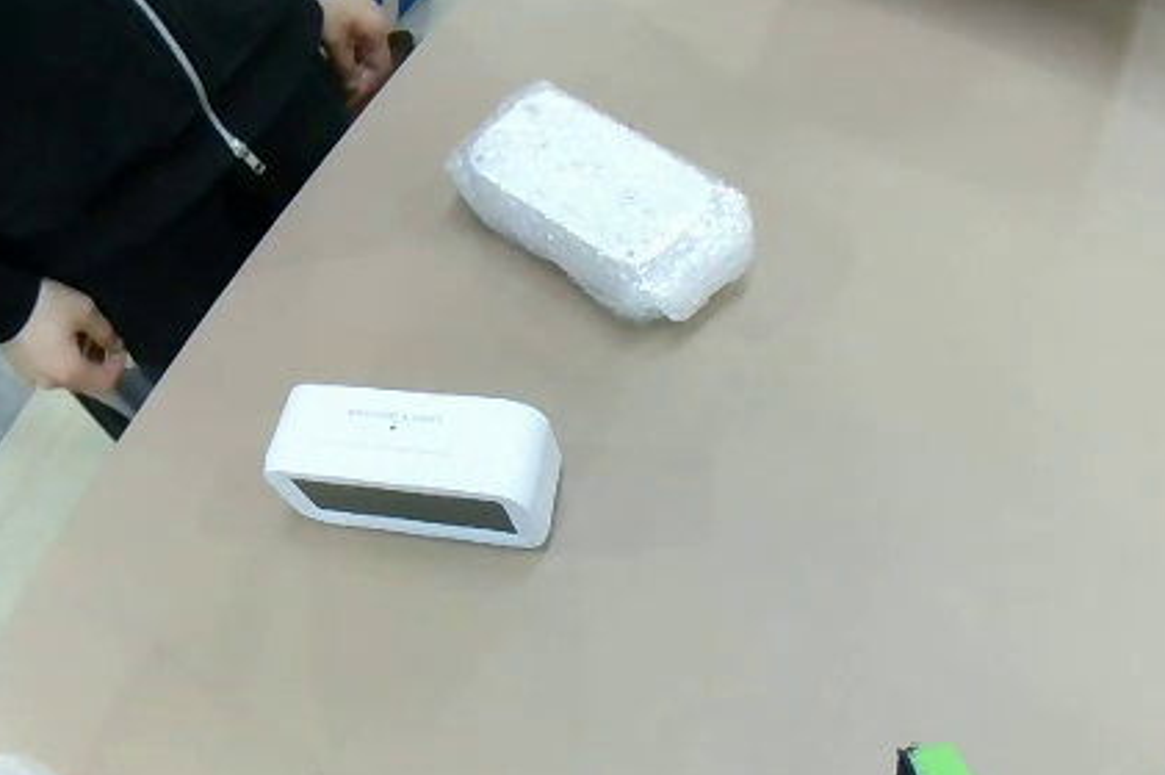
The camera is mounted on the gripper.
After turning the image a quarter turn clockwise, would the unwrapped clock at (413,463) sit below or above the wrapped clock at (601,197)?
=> above
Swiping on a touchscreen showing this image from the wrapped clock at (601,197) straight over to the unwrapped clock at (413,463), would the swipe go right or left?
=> left
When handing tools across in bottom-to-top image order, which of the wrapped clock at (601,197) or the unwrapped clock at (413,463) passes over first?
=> the unwrapped clock
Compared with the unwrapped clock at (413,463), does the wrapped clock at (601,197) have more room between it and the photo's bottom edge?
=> yes
